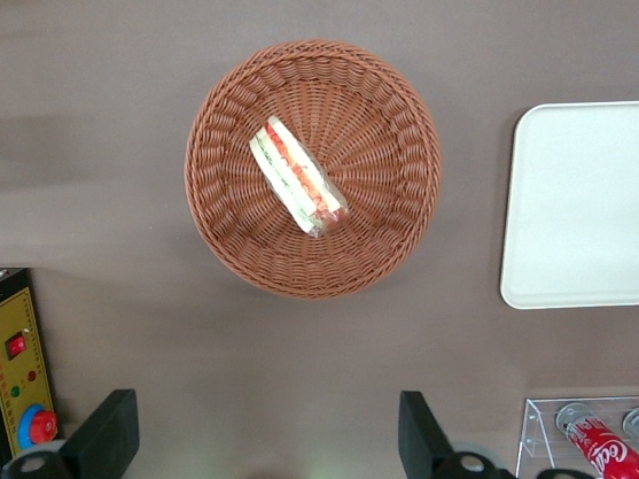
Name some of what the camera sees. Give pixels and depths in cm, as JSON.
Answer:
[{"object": "sandwich", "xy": [299, 177], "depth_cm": 46.7}, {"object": "round reddish-brown basket", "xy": [394, 228], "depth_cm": 55.3}, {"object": "cream tray", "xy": [589, 203], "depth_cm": 58.4}]

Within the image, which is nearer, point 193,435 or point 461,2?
point 461,2

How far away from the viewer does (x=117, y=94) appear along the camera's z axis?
1.740 ft

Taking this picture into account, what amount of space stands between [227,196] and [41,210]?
9.62 inches

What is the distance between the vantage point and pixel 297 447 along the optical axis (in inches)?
26.05

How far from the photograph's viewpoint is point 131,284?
0.588 m

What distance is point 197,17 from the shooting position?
0.514m

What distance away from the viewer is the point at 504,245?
0.593 meters

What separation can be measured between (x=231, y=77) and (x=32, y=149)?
27.6 cm

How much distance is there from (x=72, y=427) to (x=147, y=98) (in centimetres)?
49.0

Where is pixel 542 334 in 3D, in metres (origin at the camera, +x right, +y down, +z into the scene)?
(0.313, 0.134, 0.629)

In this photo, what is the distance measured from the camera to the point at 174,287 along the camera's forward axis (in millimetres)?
592

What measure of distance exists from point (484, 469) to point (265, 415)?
59.5 centimetres

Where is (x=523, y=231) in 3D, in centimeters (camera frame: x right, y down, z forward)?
(26.6, -1.0, 59.0)

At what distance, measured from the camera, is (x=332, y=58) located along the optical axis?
48.1 centimetres

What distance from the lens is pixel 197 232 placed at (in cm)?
57.5

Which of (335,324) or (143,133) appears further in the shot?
(335,324)
